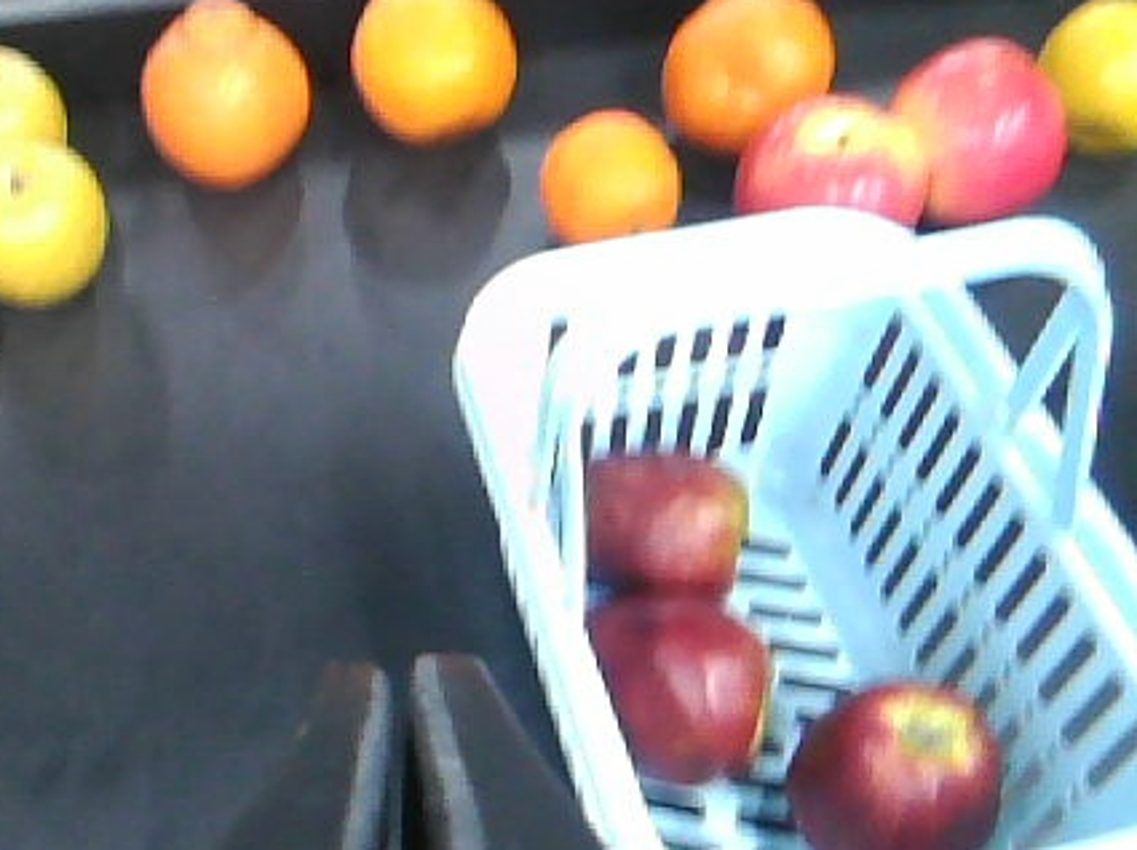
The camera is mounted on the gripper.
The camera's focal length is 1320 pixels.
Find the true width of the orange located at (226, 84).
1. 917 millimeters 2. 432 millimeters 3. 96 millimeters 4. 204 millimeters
3
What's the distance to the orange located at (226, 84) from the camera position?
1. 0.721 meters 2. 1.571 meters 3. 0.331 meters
1
